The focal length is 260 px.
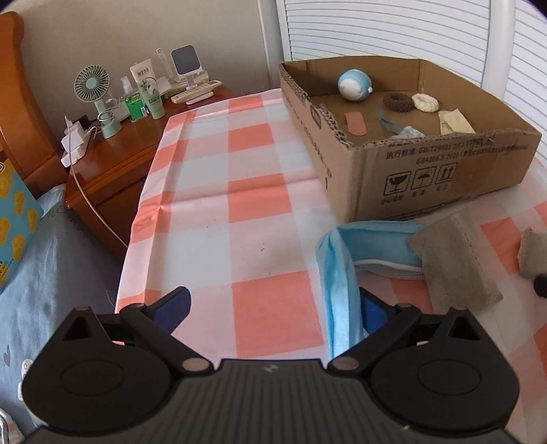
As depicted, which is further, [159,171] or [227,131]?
[227,131]

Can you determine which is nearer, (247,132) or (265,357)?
(265,357)

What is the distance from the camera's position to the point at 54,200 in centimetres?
45.3

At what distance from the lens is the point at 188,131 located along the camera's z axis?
1.116 ft

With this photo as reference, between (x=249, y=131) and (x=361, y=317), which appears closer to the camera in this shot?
(x=361, y=317)

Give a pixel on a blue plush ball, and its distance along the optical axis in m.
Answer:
(354, 84), 0.284 m

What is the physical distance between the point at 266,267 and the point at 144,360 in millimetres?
135

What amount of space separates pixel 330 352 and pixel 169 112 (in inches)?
24.89

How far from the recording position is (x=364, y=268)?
16.4cm

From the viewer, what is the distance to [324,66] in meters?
0.305

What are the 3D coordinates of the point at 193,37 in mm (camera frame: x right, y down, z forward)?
(-261, -652, 654)

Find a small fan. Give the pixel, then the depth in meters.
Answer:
[96,89], 0.464 meters

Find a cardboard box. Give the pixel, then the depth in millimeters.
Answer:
(444, 178), 162 millimeters

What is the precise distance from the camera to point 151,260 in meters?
0.198

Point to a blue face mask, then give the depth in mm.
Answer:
(342, 266), 124 mm

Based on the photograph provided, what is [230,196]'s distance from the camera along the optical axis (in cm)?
23.5

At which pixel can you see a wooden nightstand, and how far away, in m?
[113,154], 0.475 m

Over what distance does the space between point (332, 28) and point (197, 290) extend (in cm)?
79.3

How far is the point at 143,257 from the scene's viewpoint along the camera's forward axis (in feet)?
0.669

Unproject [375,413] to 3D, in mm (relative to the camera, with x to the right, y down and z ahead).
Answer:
(21, 37, 38)

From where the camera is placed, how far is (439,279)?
0.138 m

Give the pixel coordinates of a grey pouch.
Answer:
[455, 260]

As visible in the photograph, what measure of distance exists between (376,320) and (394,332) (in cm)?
3.5
